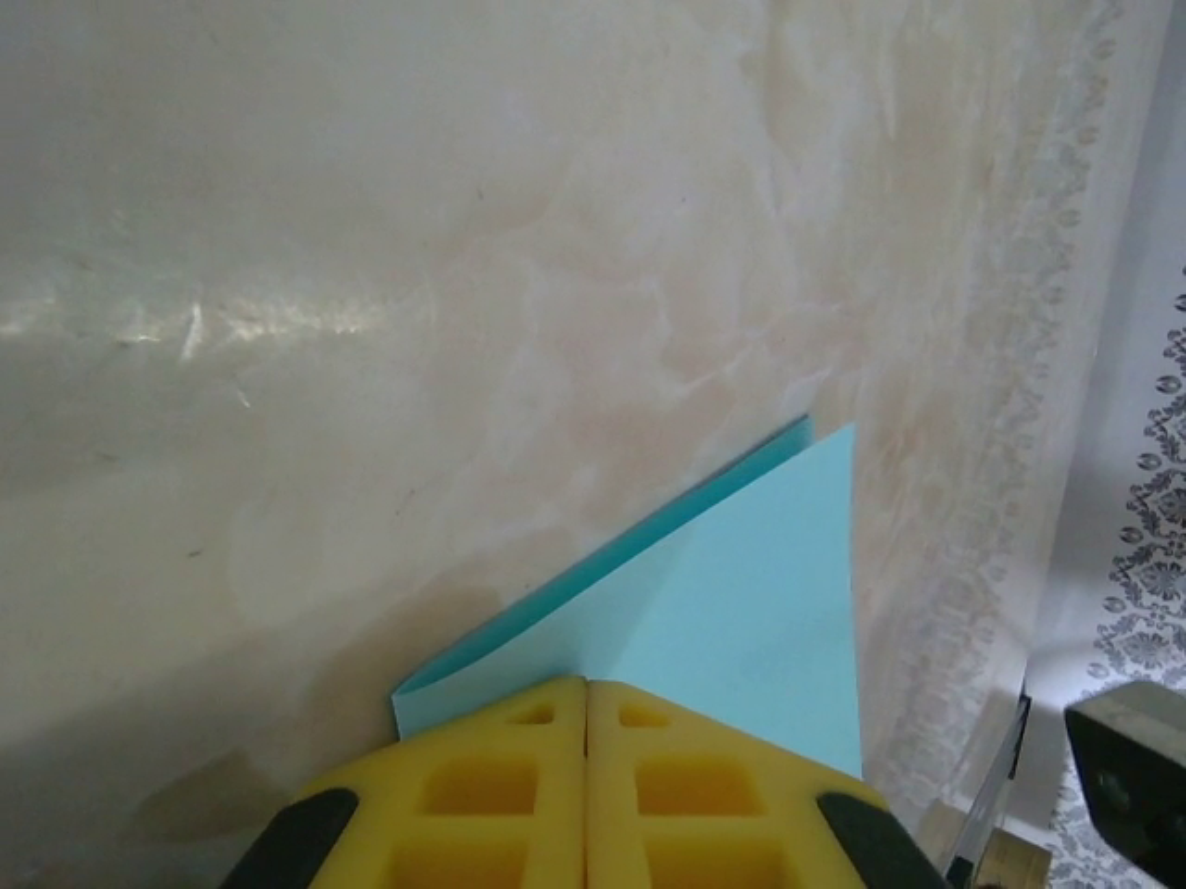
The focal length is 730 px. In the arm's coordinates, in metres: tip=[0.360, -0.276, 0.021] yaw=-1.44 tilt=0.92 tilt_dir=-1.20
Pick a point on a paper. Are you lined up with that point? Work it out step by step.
Paper: pixel (714, 610)
Going straight down, the gripper lands at: (558, 702)
Gap right in the image ≈ 0.028 m
Gap up in the image ≈ 0.004 m
Image right, in the arm's axes = (cos(yaw), sin(yaw)) = (cos(-1.44), sin(-1.44)) = (0.130, -0.991)
Image up, in the arm's axes = (-sin(yaw), cos(yaw)) = (0.991, 0.130)
Move = gap right × image right + gap up × image up = 0.028 × (0.130, -0.991) + 0.004 × (0.991, 0.130) = (0.008, -0.027) m
Target = tip + move = (0.360, -0.276) + (0.008, -0.027) = (0.368, -0.303) m
Length of the move = √(0.008² + (-0.027)²) = 0.028 m
Lined up (within 0.02 m)? 0.028 ≥ 0.02, so no
